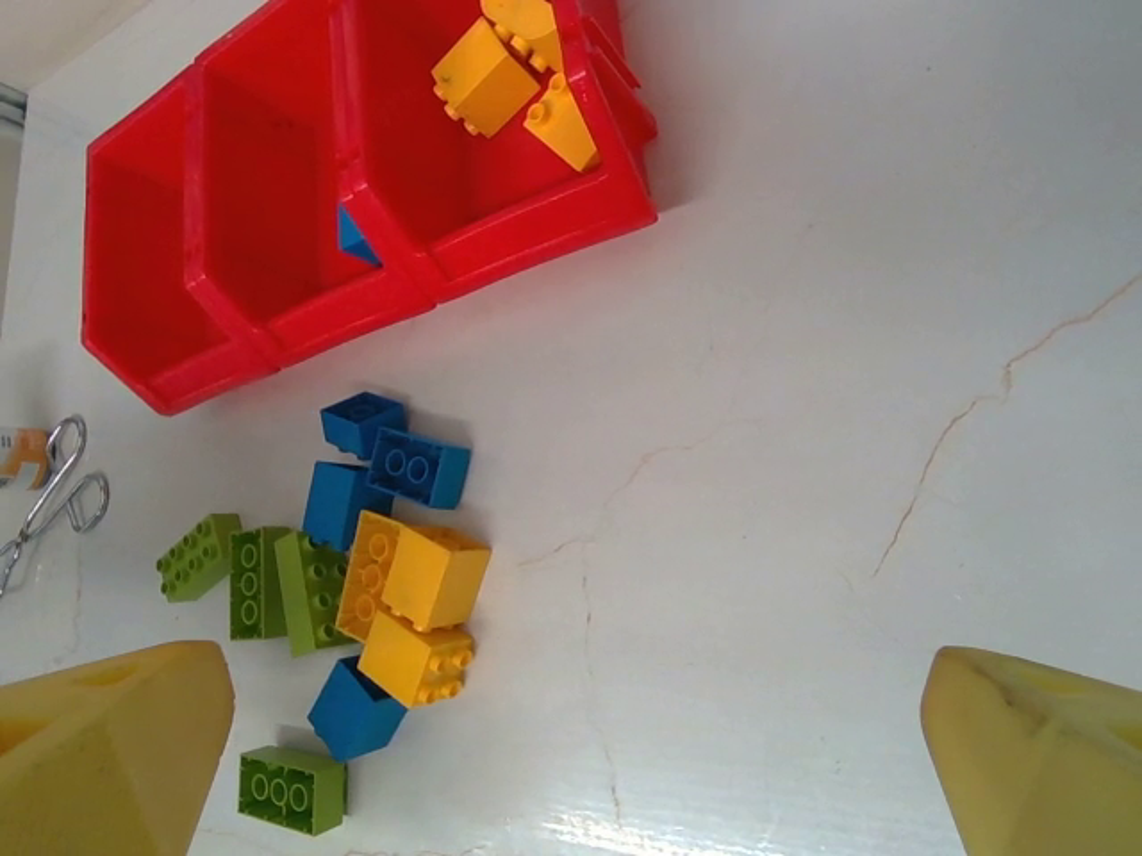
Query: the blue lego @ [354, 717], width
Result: 4.3 cm
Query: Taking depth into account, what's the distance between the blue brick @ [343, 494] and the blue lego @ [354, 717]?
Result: 10.8 cm
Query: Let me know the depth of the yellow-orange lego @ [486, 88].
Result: 34.6 cm
